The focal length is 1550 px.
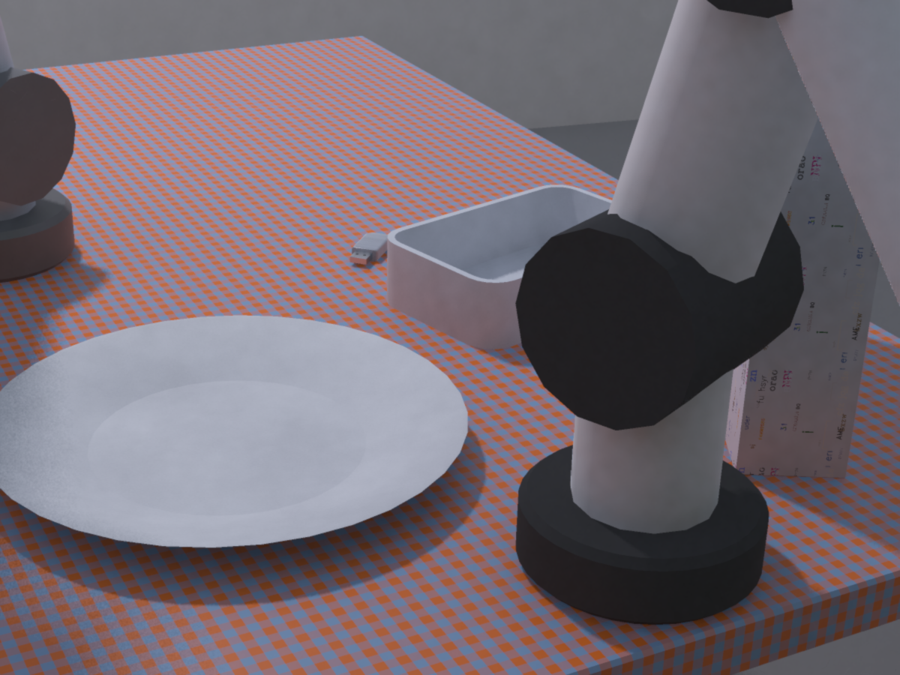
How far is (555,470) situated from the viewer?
2.429 ft

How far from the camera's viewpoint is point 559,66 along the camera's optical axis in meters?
3.384

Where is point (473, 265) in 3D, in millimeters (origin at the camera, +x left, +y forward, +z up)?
(-16, 1052, 49)

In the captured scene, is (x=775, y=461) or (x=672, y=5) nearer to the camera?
(x=775, y=461)

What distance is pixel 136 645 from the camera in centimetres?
66.5

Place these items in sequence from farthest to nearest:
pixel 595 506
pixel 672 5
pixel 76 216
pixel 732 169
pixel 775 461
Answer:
pixel 672 5 → pixel 76 216 → pixel 775 461 → pixel 595 506 → pixel 732 169

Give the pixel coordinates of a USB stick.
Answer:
(369, 248)

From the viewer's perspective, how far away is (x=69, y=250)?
1046 millimetres

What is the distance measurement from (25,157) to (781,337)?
505 mm

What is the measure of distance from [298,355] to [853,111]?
0.445 meters

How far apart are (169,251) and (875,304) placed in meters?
1.777

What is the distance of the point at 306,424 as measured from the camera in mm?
839

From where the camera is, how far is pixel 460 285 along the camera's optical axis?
0.936m

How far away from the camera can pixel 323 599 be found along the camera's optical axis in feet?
2.295

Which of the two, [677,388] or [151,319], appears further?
[151,319]

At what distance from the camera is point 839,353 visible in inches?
30.69

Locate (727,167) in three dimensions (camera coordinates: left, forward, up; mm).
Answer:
(-109, 607, 67)

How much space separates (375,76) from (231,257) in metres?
0.469
